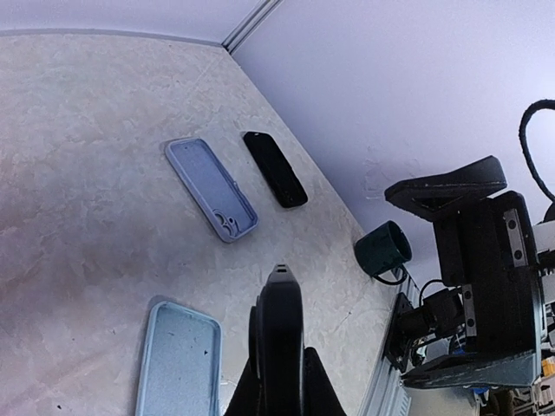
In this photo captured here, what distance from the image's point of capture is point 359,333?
0.460 m

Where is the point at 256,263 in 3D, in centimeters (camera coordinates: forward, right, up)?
(38.4, -2.8, -6.9)

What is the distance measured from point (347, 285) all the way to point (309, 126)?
0.409m

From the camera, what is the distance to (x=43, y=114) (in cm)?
25.9

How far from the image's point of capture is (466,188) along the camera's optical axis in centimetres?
14.6

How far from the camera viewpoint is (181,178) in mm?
365

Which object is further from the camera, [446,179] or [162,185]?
[162,185]

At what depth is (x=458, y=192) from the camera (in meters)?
0.150

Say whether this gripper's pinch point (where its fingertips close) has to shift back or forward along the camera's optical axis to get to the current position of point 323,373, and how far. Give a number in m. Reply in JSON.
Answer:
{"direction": "back", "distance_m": 0.019}

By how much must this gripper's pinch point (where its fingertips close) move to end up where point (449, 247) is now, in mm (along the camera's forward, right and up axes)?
(91, 115, 24)

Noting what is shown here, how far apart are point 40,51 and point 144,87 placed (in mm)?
170

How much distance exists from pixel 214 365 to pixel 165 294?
84 mm

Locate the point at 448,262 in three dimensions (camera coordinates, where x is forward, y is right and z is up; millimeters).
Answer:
(184, 116, -37)

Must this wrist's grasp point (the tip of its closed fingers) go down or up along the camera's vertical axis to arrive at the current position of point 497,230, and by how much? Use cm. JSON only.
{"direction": "up", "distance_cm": 3.7}

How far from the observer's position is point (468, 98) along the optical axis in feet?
1.776

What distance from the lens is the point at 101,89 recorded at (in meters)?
0.337

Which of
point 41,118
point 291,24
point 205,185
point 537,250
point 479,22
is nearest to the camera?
point 537,250

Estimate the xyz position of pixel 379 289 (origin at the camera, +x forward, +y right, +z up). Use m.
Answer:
(0.586, 0.205, -0.164)

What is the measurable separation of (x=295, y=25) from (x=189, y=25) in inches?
10.19

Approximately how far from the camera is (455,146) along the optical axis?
590mm

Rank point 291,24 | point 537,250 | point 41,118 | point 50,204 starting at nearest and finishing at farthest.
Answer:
point 537,250
point 50,204
point 41,118
point 291,24

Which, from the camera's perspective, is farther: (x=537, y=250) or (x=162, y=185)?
(x=162, y=185)

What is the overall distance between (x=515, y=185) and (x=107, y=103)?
785mm

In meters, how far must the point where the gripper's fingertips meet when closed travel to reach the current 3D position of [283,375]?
0.045

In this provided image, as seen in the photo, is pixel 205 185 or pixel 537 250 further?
pixel 205 185

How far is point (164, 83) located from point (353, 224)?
46.6 cm

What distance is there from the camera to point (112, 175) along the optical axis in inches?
11.66
